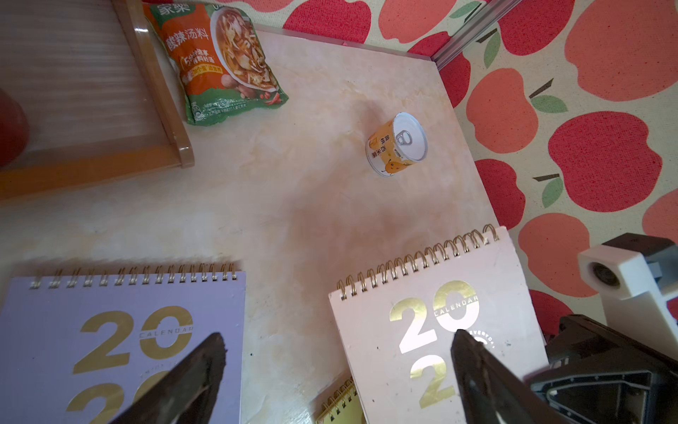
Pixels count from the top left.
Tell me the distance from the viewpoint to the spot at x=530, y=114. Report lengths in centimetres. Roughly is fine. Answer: ~53cm
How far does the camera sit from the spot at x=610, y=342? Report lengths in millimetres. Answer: ~194mm
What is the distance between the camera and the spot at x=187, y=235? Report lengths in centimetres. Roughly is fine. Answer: ~23cm
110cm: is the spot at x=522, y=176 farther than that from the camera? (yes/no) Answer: No
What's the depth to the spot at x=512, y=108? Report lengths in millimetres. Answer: ~555mm
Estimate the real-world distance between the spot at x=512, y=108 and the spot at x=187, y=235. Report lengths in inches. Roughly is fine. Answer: ~27in
